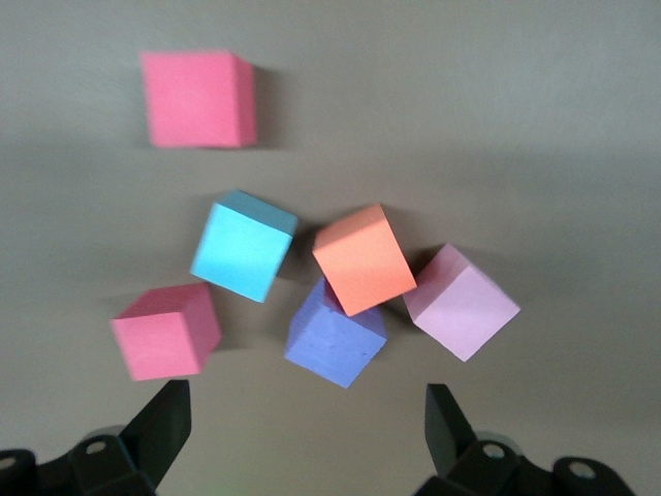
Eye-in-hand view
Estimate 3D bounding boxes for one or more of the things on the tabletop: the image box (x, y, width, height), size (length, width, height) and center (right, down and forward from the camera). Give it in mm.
- pink cube: [140, 52, 116, 96]; [63, 58, 62]; [-90, -106, 293] mm
- cyan cube: [190, 190, 107, 112]; [64, 61, 59]; [-66, -6, 326] mm

